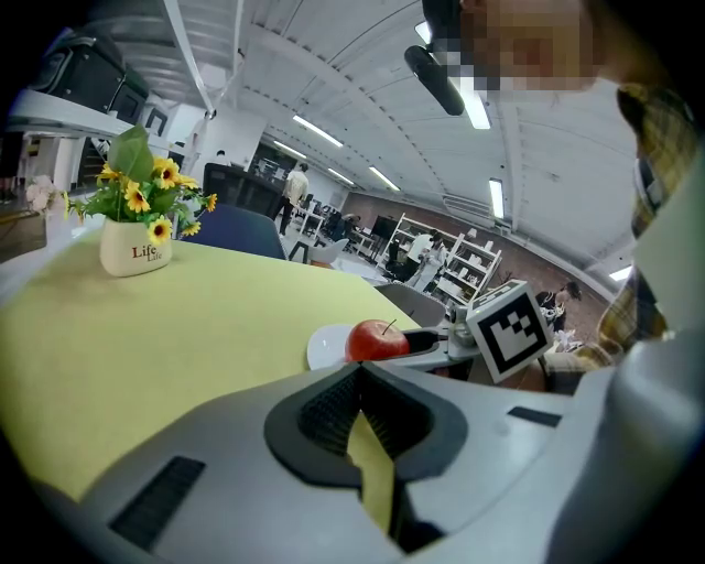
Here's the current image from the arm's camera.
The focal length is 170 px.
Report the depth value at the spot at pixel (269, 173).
about 474cm

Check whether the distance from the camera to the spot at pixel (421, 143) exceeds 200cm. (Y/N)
Y

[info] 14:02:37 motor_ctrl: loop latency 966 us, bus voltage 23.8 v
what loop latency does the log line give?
966 us

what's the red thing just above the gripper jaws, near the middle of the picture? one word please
apple

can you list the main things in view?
table, potted flowers, fruit on a plate, gripper, chairs, shelves, people

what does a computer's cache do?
it keeps recently or often used data close at hand so it can be reached faster.

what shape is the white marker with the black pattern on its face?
its patterned face is roughly square.

